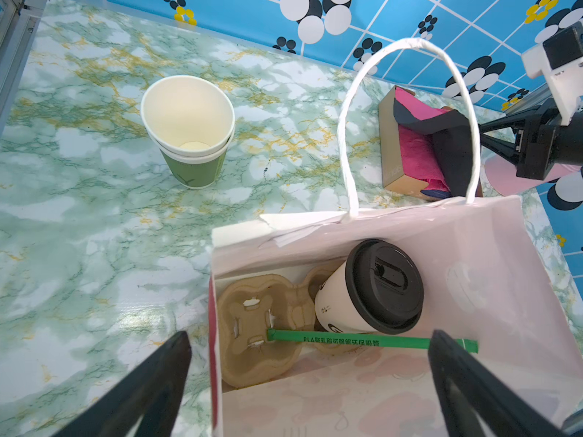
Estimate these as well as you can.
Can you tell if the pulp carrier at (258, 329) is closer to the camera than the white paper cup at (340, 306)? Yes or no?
No.
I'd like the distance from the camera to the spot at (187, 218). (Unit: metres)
Approx. 0.352 m.
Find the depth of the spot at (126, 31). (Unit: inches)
Approx. 16.0 in.
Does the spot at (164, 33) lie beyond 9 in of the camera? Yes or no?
Yes.
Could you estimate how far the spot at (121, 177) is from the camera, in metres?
Approx. 0.340 m.
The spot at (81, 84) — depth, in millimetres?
Approx. 358 mm.
